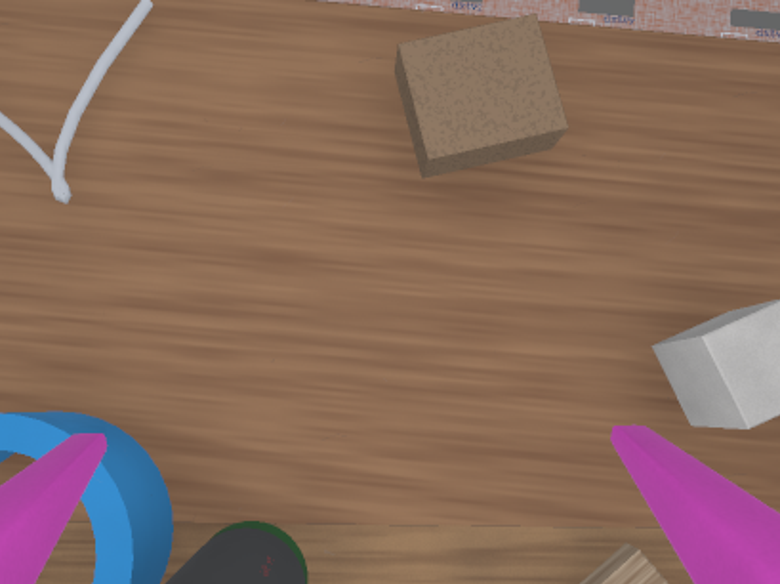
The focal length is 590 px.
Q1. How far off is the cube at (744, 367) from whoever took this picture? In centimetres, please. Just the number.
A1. 22.3

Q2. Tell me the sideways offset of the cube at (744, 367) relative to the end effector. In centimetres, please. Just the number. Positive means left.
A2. -14.8

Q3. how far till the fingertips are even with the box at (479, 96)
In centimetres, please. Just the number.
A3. 16.7

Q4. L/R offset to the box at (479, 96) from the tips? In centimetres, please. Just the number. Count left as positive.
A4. -5.3

